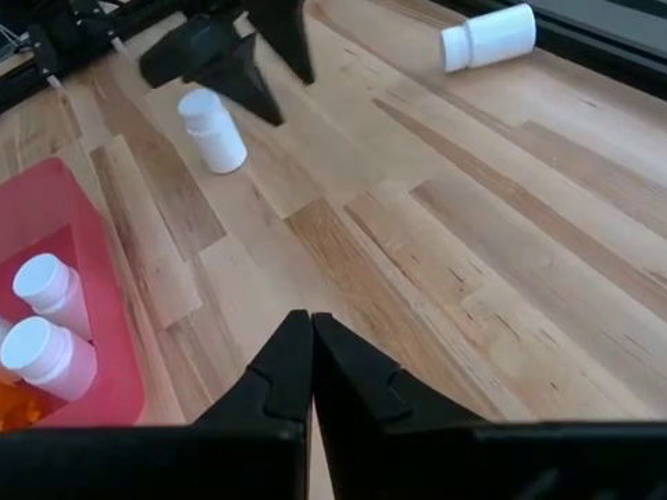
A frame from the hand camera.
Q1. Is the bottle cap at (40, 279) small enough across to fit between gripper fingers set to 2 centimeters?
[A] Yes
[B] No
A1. B

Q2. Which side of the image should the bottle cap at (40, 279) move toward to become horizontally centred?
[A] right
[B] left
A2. A

